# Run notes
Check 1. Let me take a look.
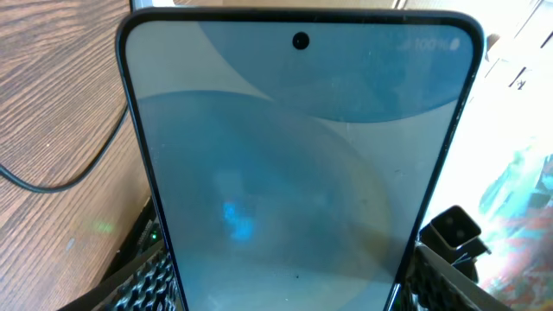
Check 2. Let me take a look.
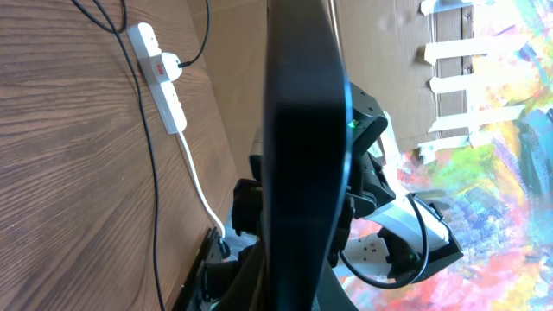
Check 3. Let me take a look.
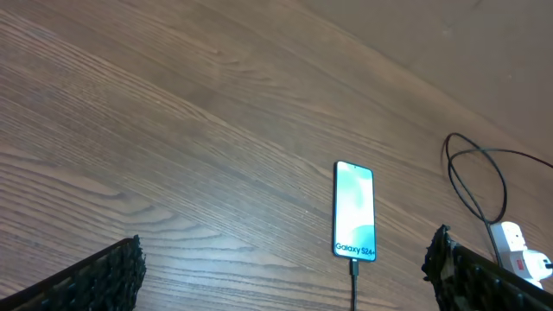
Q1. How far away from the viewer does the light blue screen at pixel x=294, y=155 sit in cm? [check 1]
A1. 7.0

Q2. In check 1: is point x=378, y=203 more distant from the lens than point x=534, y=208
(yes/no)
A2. No.

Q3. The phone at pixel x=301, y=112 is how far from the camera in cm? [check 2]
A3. 4.0

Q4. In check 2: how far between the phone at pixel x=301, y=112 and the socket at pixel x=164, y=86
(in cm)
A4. 55.1

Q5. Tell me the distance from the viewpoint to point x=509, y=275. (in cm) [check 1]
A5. 147.5

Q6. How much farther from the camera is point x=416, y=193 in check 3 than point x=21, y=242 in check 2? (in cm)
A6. 29.3

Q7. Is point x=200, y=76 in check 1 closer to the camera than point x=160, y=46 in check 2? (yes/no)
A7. Yes.

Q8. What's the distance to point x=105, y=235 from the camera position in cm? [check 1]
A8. 36.1

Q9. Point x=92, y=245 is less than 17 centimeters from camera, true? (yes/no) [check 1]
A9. No.

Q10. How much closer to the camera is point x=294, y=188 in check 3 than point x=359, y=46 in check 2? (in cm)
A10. 46.7

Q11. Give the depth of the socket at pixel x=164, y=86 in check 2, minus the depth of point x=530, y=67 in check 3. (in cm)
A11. -8.2

